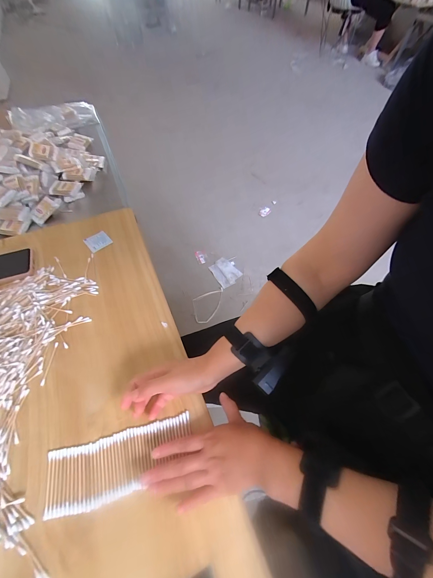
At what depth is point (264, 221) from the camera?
1.427 meters

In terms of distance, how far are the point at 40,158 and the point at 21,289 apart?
20.62 inches

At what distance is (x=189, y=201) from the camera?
4.898ft

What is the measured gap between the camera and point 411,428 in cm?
23.5

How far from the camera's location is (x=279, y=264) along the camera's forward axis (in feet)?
4.232

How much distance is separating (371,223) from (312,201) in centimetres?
142.8

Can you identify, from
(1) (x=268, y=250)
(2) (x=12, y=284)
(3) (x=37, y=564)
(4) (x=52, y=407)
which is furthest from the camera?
(1) (x=268, y=250)

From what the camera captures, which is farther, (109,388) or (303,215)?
(303,215)

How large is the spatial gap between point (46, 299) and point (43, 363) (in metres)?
0.128

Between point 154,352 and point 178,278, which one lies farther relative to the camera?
point 178,278

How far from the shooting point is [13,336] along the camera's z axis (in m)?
0.415

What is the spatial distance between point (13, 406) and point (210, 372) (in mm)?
305

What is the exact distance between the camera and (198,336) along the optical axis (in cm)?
49.5

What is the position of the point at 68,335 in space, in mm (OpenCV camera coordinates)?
(-261, 82, 430)

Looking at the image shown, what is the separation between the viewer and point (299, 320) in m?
0.332

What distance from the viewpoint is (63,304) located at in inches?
18.25

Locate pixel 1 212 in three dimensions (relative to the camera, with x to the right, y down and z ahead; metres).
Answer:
(-0.571, -0.204, 0.647)

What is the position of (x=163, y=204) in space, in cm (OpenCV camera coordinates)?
(-31.8, -50.6, 146.3)

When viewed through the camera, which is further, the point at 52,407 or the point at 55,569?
the point at 52,407

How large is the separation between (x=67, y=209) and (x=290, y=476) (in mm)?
830

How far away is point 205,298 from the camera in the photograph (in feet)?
3.578

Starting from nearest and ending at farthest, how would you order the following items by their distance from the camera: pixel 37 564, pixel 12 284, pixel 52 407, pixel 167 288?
pixel 37 564 < pixel 52 407 < pixel 12 284 < pixel 167 288

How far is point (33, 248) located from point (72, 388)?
34.6cm
